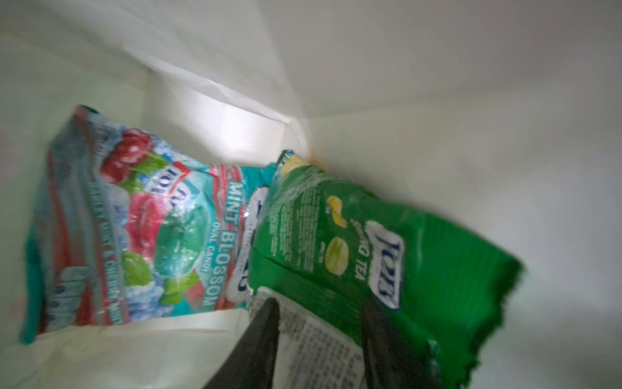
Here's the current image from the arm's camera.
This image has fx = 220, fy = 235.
**Question:** Which side of the teal packet at (135, 219) is the midpoint between the green packet at (336, 229) and the teal packet at (135, 219), right or left?
**Answer:** right

**Question:** If the image were spun a whole turn in its own plane, would the green packet at (336, 229) lie to the left or right of the teal packet at (135, 219)?
**Answer:** right

